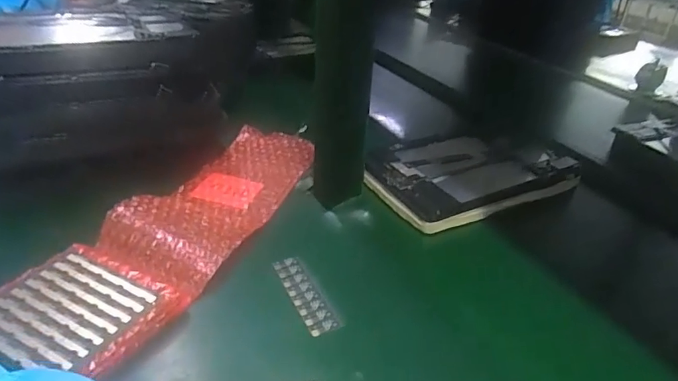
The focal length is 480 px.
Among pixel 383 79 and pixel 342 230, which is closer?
pixel 342 230

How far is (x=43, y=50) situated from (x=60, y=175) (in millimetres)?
128

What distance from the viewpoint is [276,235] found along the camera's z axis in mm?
479

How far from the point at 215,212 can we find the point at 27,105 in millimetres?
211

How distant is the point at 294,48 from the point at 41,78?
589 millimetres

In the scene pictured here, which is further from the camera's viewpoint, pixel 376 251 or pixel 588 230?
pixel 588 230

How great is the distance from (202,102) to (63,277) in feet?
0.801

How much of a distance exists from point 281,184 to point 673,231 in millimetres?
457

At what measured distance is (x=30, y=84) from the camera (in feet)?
1.556

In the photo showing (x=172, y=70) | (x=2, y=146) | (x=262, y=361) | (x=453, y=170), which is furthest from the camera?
(x=453, y=170)

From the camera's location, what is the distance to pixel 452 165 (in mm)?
595

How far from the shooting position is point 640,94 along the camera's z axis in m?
0.933

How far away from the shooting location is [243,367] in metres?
0.353

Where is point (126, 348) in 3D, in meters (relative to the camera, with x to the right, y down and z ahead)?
(-0.151, 0.112, 0.345)

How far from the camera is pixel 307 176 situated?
56.9cm

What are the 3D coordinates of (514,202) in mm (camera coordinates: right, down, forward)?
(199, 13, 549)

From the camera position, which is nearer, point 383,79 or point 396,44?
point 383,79

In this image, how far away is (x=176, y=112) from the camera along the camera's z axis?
54.6cm

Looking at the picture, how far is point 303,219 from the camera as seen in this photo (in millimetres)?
508

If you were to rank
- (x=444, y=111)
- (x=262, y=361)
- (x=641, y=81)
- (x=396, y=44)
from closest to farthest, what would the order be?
(x=262, y=361) < (x=641, y=81) < (x=444, y=111) < (x=396, y=44)

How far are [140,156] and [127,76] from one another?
8.9cm

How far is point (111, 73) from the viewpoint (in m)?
0.503

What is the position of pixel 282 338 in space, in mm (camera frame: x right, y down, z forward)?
(-44, 116, 378)
